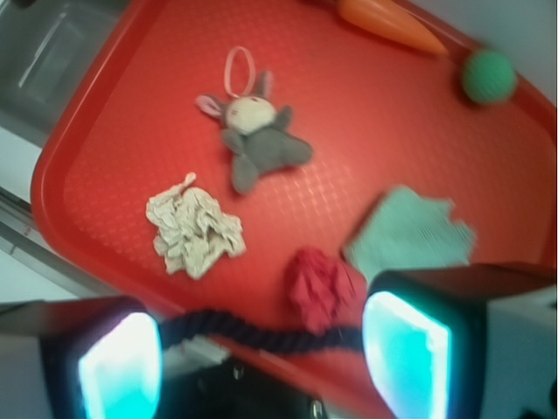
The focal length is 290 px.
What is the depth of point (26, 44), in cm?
22.3
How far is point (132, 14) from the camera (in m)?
0.207
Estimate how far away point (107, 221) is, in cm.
20.9
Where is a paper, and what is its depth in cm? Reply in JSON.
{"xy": [193, 230], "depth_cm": 19.9}
